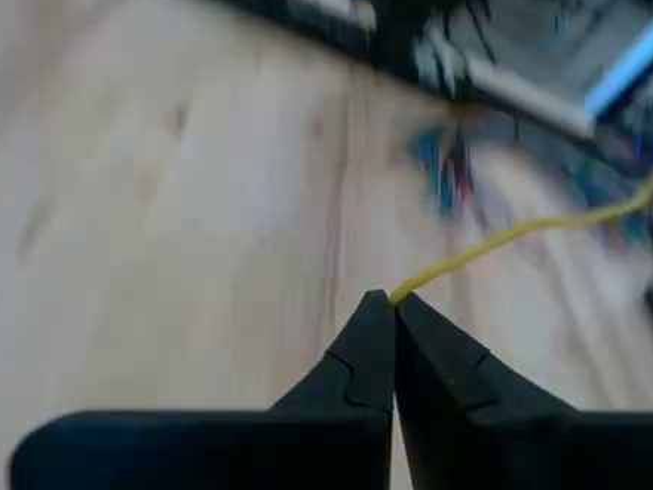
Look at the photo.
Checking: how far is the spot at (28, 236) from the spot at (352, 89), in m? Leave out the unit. 0.338
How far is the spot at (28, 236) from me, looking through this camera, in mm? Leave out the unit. 248
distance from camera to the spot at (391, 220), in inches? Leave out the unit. 15.0
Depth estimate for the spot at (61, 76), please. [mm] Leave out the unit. 329
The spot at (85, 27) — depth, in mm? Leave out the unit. 374
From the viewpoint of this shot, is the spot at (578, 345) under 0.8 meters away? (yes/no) Yes
